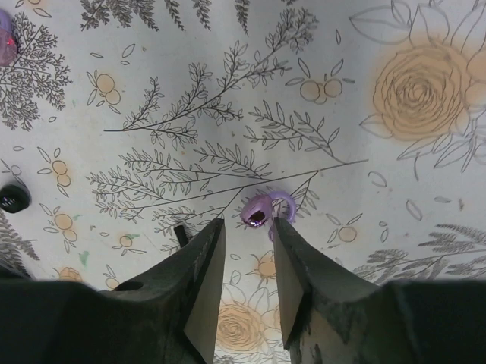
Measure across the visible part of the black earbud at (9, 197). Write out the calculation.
Actual size ≈ 1.7 cm
Edge pixels: (7, 211), (12, 185)
Size in pixels = √((12 − 7)² + (211 − 185)²) = 26 px
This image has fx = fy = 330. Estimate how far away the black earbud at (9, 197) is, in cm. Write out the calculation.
Distance = focal length × actual size / size in pixels = 330 × 1.7 / 26 = 21.6 cm
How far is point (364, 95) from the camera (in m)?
0.150
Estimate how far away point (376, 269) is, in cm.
17.9
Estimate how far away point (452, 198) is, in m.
0.159
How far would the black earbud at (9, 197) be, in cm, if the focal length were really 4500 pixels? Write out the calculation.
Distance = focal length × actual size / size in pixels = 4500 × 1.7 / 26 = 294.2 cm
